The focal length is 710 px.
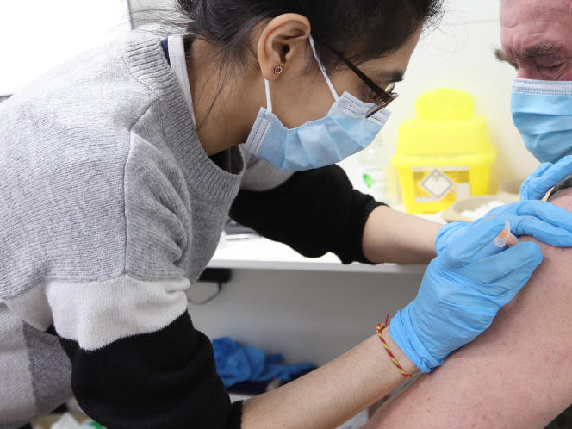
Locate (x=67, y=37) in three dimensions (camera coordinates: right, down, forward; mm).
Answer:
(-666, -543, 2188)

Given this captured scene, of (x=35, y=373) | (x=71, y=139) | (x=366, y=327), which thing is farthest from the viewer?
(x=366, y=327)

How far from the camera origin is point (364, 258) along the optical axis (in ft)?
4.88

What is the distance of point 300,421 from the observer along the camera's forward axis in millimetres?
976

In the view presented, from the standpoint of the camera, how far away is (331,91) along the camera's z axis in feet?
3.38

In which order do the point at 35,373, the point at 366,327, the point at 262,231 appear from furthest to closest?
the point at 366,327
the point at 262,231
the point at 35,373

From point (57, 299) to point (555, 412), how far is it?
0.63m

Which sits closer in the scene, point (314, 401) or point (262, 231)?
point (314, 401)

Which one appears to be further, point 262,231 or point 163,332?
point 262,231

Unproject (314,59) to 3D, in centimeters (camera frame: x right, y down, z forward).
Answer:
(4, -22, 99)

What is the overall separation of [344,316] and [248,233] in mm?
560

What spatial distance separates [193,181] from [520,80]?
1.79 feet

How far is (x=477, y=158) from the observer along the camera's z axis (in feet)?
6.25

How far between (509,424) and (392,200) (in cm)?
122

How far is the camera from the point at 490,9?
6.50 ft

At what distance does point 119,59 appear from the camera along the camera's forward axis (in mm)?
989

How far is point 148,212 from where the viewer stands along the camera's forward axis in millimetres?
881

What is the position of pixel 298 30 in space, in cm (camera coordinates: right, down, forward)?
(2, -25, 95)

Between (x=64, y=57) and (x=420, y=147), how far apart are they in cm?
113

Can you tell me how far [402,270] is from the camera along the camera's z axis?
1583 millimetres

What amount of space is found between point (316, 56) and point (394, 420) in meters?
0.52

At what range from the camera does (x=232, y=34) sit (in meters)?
0.98
